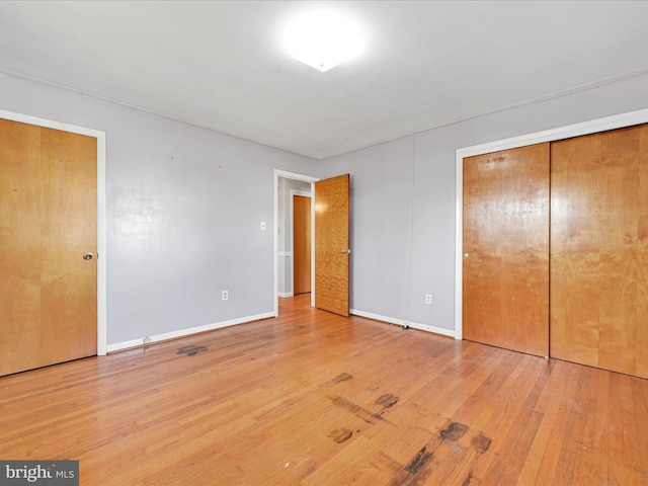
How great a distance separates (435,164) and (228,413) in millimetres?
3248

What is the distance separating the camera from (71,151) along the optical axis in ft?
8.75

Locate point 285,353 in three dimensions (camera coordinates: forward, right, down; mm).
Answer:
(2883, -384, 1092)

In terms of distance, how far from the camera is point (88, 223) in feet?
9.03

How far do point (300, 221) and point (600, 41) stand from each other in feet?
16.6

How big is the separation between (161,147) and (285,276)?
341 centimetres

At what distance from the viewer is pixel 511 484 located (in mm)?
1339

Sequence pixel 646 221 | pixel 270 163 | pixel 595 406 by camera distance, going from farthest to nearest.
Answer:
pixel 270 163 > pixel 646 221 > pixel 595 406

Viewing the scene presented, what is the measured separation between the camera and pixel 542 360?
273 cm

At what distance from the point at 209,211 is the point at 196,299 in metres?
1.06

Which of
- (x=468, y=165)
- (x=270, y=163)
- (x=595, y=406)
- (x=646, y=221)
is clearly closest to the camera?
(x=595, y=406)

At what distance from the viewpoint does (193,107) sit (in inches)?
118

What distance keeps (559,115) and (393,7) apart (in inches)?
80.3

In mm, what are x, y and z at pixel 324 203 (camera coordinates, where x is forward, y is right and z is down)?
(4660, 8, -637)

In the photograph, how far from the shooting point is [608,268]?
8.25 ft

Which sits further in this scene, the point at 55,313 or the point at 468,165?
the point at 468,165

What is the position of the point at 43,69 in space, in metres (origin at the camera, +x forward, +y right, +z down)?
(2.32, -2.23, -1.38)

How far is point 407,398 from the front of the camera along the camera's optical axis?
6.82 feet

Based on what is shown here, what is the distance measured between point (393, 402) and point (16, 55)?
3.69m

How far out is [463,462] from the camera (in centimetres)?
148

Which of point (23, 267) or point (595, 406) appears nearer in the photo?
point (595, 406)

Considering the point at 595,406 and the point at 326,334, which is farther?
the point at 326,334

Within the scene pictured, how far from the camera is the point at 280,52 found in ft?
6.84
